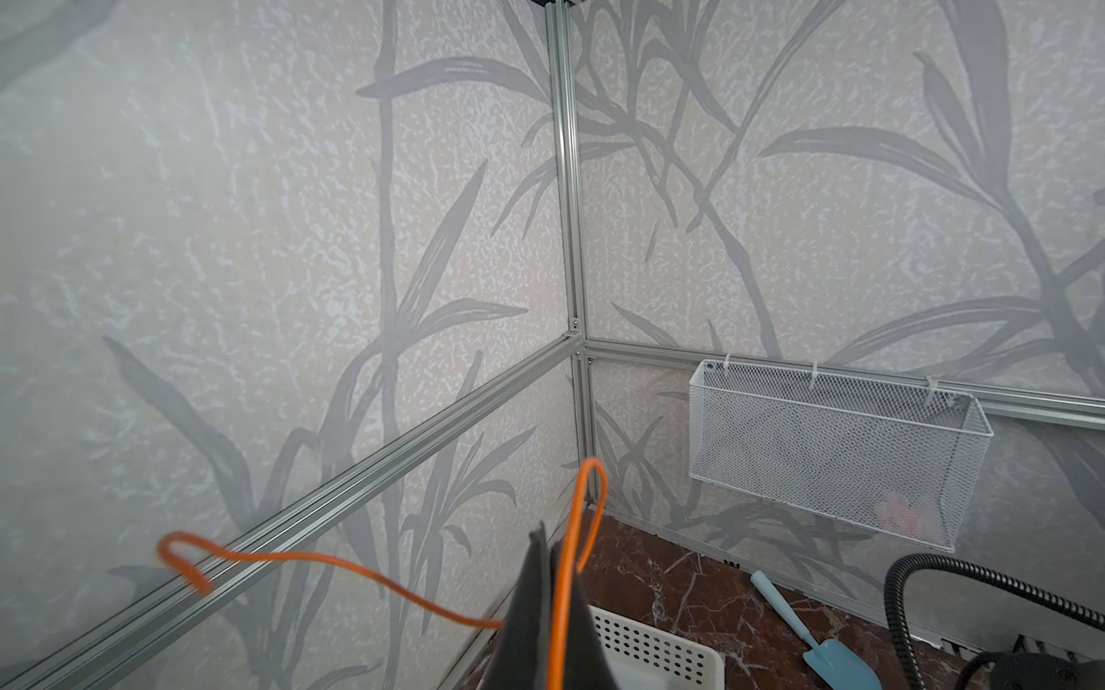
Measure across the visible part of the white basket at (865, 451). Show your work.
True size: about 20.2 cm
Opposite edges: (811, 511), (851, 375)
Size in the image = sqrt((851 - 811)^2 + (511 - 375)^2) = 142 px
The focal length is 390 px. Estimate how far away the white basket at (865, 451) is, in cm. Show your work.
Depth = focal length * true size / size in the image = 390 * 20.2 / 142 = 55.5 cm
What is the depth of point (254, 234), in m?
0.36
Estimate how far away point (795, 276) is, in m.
0.61
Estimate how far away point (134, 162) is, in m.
0.29
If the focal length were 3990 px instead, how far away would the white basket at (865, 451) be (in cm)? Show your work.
Depth = focal length * true size / size in the image = 3990 * 20.2 / 142 = 567.6 cm
